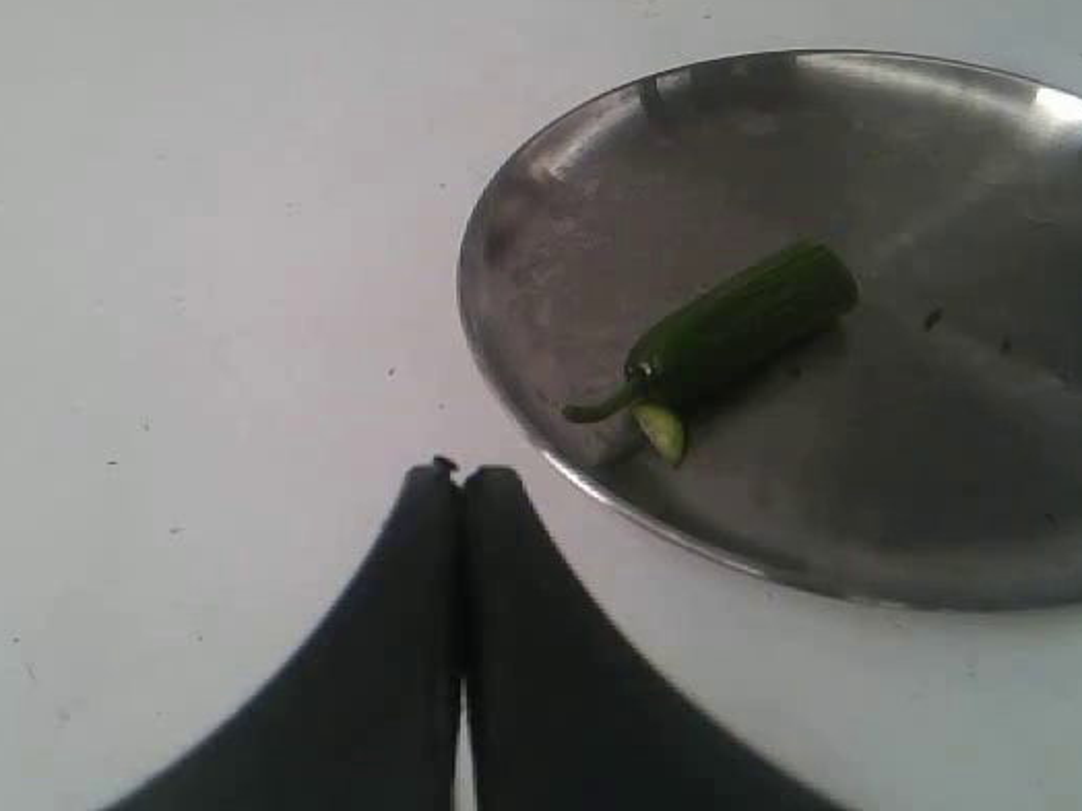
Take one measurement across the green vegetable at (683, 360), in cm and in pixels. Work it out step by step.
True span: about 9.8 cm
Opposite edges: (583, 422), (841, 263)
Apparent span = sqrt((841 - 583)^2 + (422 - 263)^2) = 303 px
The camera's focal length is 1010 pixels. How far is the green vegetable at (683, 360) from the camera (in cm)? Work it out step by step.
Distance from the camera = focal length * true span / apparent span = 1010 * 9.8 / 303 = 32.7 cm
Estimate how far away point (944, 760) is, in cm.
22.1
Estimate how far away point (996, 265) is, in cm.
33.7
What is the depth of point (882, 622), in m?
0.247
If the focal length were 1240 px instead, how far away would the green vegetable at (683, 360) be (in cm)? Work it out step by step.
Distance from the camera = focal length * true span / apparent span = 1240 * 9.8 / 303 = 40.1 cm
